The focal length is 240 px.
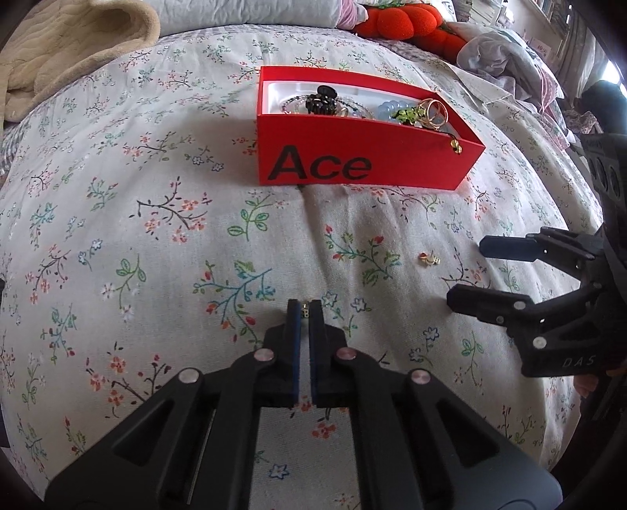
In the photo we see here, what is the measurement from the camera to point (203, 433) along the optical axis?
2.13 inches

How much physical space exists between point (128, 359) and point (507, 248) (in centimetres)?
26.2

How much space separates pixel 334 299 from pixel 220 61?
37.7cm

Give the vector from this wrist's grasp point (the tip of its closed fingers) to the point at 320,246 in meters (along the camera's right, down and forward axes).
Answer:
(0.011, -0.035, 0.017)

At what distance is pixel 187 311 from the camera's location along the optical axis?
0.116m

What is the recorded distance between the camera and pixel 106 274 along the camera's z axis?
0.113 metres

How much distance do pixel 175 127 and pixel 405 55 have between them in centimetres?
63.5

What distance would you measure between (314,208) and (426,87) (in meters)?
0.422

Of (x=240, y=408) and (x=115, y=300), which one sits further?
(x=115, y=300)

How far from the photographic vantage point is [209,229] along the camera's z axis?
14.0 cm

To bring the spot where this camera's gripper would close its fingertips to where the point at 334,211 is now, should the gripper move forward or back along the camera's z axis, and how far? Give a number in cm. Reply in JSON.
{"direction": "forward", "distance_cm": 2.8}

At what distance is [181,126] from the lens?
18.9 cm

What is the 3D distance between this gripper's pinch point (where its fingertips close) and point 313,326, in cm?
3.5

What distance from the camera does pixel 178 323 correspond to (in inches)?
4.41

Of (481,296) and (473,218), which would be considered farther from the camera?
(473,218)

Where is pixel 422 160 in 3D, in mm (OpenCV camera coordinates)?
(87, -64, 154)

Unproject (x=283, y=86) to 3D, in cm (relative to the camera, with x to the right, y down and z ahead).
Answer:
(-1.6, -13.2, 16.7)

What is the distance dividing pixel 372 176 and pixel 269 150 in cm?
7.8

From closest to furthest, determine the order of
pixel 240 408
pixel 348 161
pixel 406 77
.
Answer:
pixel 240 408 → pixel 348 161 → pixel 406 77

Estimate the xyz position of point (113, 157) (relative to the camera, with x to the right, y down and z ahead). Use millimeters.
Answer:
(-180, -85, 164)

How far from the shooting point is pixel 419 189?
17.9 cm

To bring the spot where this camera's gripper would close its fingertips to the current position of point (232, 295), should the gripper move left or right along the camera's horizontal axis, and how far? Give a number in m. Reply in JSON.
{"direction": "left", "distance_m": 0.037}

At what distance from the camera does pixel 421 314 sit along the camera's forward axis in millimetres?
123

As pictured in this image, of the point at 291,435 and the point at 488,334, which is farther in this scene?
the point at 488,334

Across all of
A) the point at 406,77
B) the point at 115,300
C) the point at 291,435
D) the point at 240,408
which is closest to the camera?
the point at 240,408

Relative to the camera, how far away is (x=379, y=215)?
15.6 centimetres

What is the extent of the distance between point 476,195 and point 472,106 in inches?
14.29
